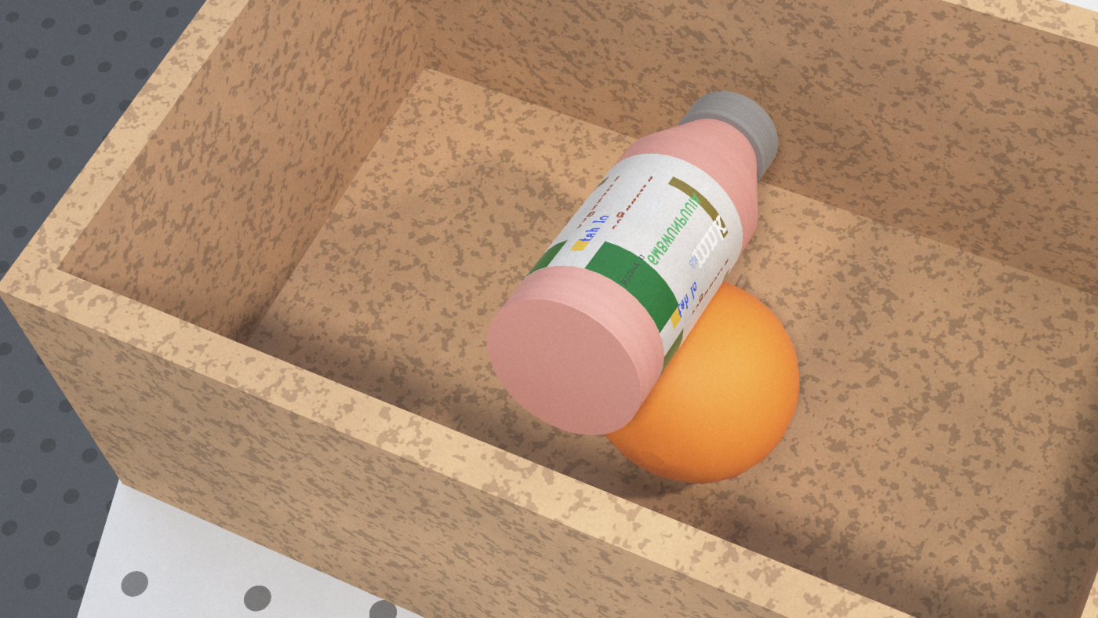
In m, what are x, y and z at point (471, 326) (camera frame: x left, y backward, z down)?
(0.026, -0.604, 0.006)

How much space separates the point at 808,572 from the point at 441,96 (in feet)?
0.732

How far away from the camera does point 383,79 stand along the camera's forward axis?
63.5cm

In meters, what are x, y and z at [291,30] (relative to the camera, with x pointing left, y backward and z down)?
(0.080, -0.561, -0.086)

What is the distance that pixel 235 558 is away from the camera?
57.1 centimetres

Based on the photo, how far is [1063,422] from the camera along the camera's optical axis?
0.568 meters

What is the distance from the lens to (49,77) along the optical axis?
73.83 inches

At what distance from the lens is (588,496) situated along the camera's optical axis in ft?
1.440

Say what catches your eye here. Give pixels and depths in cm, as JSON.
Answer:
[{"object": "bottle", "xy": [634, 268], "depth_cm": 47.5}]

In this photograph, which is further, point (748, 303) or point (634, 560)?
point (748, 303)

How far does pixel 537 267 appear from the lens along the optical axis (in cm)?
48.1

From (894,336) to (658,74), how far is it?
116 millimetres

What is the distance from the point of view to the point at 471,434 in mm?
583

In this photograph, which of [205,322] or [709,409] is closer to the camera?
[709,409]

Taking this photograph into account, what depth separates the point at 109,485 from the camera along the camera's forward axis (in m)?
1.620

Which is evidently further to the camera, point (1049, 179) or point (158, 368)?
point (1049, 179)

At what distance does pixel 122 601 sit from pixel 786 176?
0.847 ft

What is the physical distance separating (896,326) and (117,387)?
0.817 feet
